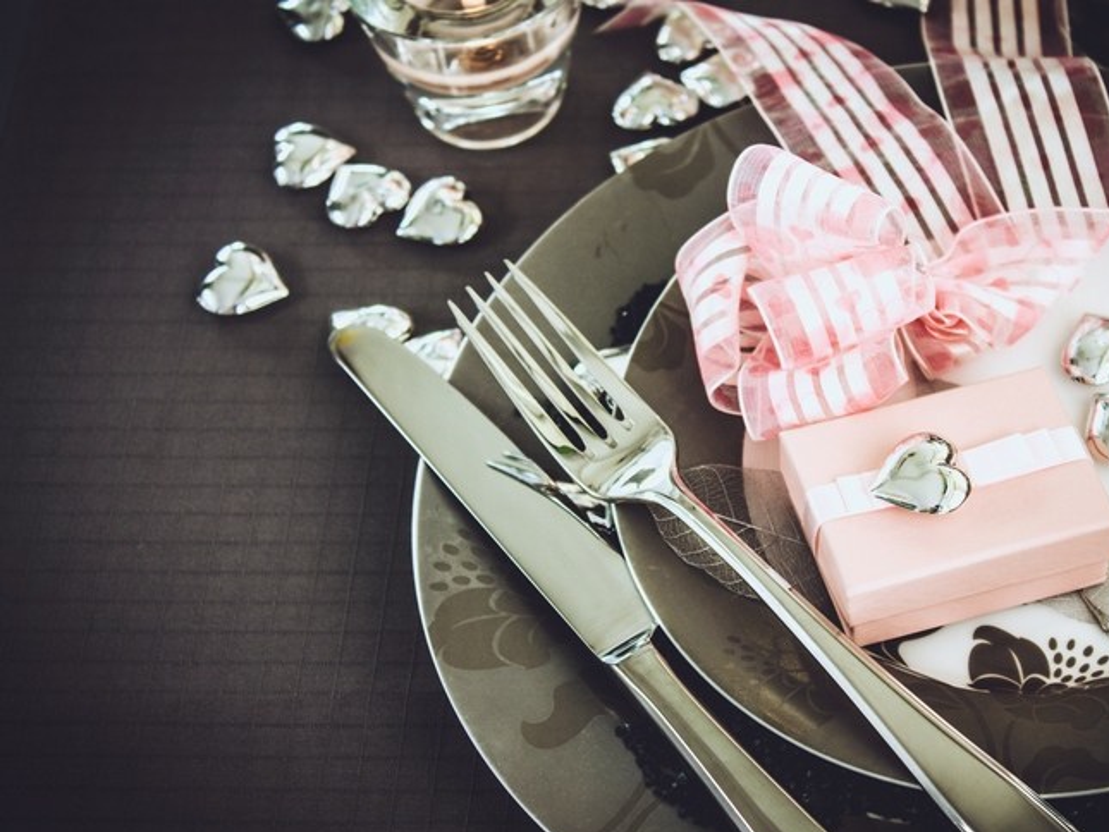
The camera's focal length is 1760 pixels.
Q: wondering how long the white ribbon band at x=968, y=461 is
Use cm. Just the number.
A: 6.1
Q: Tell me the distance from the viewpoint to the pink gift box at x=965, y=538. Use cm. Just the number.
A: 37.0
